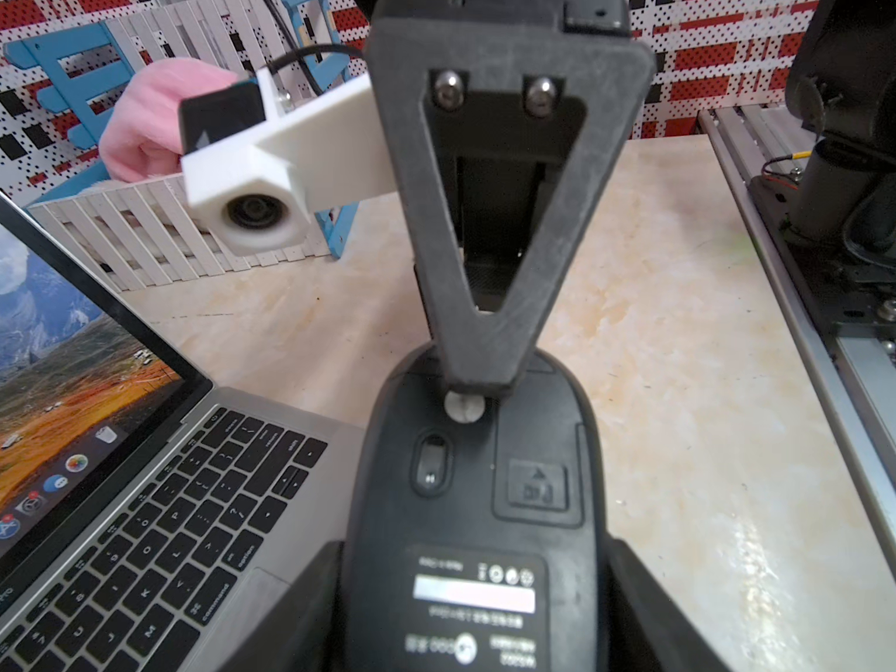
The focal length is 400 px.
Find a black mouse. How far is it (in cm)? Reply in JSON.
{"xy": [473, 511], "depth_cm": 8.1}
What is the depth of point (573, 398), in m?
0.097
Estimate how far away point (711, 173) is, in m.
0.409
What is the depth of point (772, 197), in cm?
34.0
